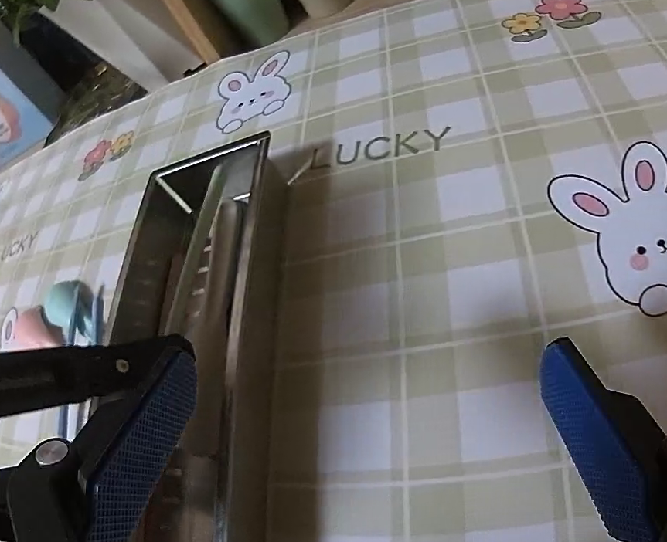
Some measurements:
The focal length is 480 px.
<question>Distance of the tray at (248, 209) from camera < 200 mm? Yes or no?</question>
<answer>no</answer>
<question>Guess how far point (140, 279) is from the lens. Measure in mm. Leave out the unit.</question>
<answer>276</answer>
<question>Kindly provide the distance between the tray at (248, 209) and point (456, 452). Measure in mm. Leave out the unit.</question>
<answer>158</answer>
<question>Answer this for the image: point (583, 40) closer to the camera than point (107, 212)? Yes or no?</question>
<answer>yes</answer>
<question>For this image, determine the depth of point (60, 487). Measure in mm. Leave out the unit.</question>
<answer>68</answer>
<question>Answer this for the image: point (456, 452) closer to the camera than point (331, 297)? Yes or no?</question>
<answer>yes</answer>
